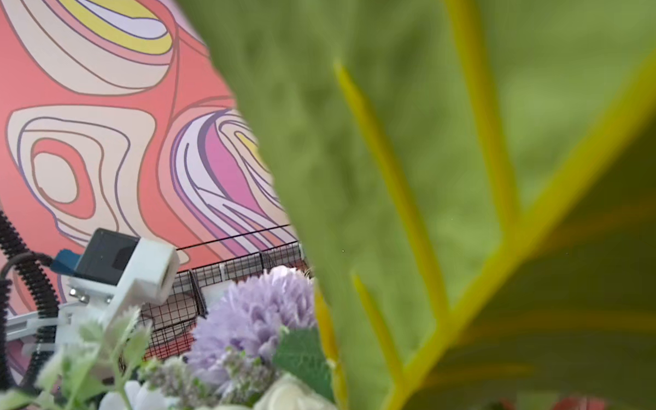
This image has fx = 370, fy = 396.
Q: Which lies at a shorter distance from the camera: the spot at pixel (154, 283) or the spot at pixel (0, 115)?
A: the spot at pixel (154, 283)
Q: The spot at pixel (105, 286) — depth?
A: 8.9 in
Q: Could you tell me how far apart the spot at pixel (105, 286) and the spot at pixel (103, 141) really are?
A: 21.7 in
